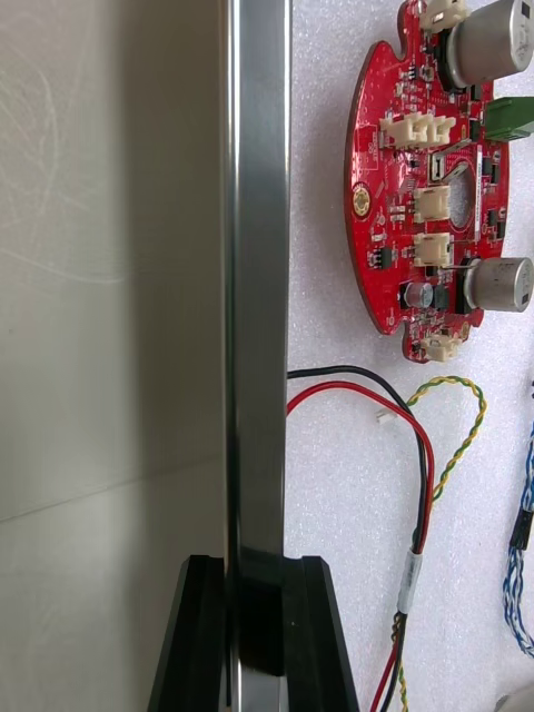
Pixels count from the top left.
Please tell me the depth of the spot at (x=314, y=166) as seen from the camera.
13.9 cm
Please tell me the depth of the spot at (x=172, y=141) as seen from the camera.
10.9 cm
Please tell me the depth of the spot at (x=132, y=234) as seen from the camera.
10.8 cm
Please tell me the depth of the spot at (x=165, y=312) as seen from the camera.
11.6 cm
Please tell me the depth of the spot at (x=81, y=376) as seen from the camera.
10.9 cm
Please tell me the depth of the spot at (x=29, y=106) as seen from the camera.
9.3 cm
